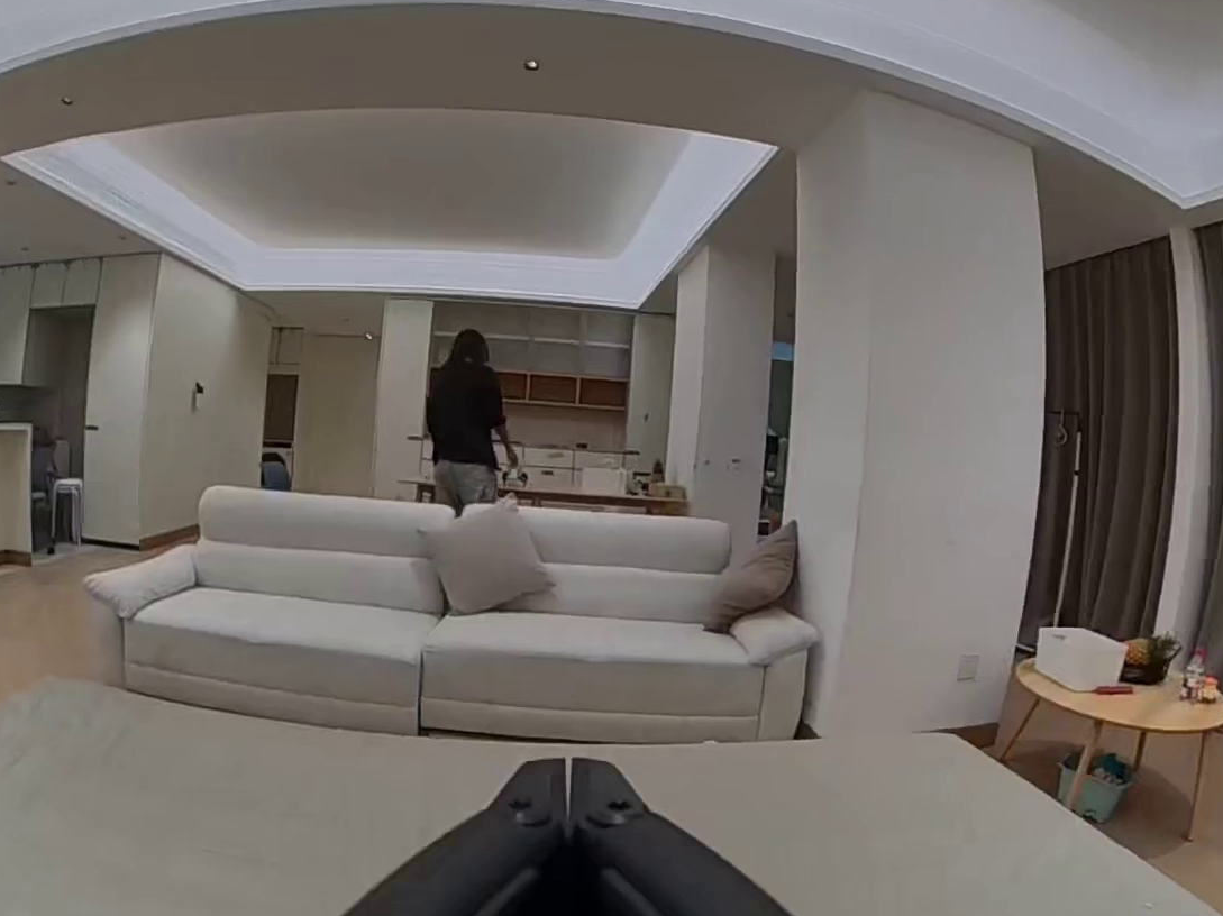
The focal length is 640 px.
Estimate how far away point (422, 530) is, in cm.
253.4
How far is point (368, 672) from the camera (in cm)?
198.5
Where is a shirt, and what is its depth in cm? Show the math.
Pixel: (462, 394)
Edges: (465, 364), (465, 463)
Size in the image = 463 - 364 = 99 px
Real size ≈ 56.2 cm
Depth = focal length · real size / size in the image = 640 · 56.2 / 99 = 363.3 cm
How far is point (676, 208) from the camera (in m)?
3.82
